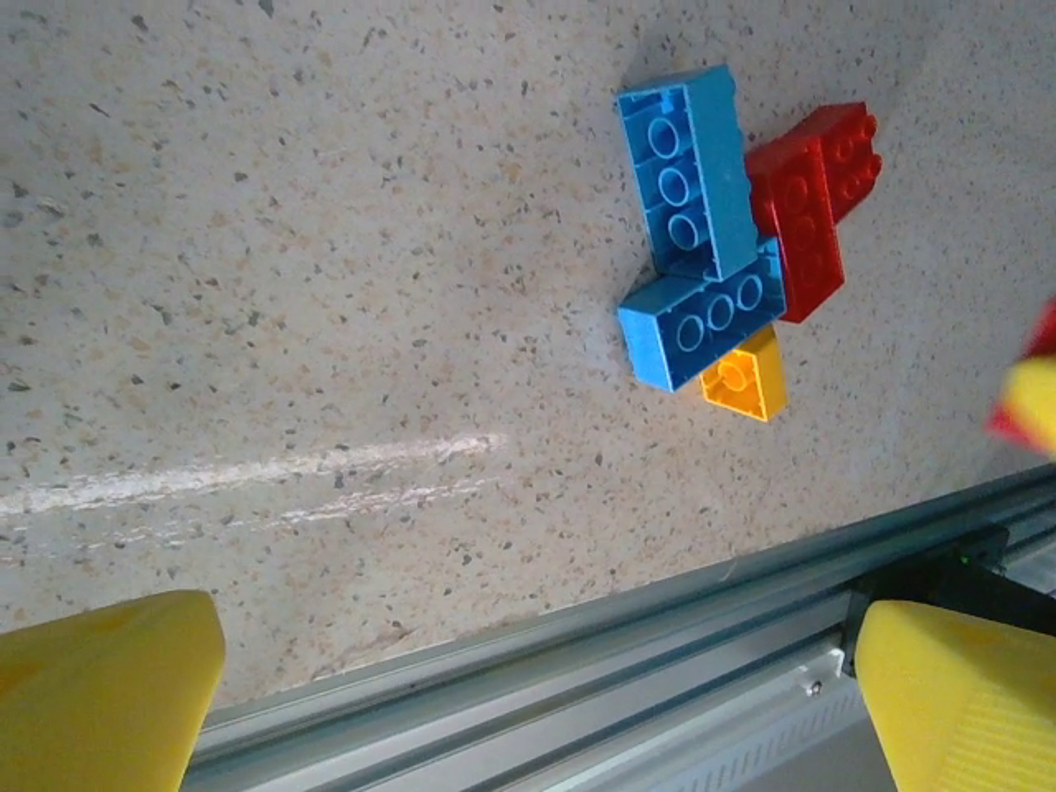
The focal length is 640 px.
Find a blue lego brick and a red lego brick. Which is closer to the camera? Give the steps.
Blue lego brick: at (680, 116), depth ≈ 19.6 cm
Red lego brick: at (789, 197), depth ≈ 23.5 cm
Depths: 19.6 < 23.5
Closer to the camera: blue lego brick
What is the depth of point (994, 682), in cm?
6.7
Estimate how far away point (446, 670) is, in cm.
24.0
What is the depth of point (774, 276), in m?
0.241
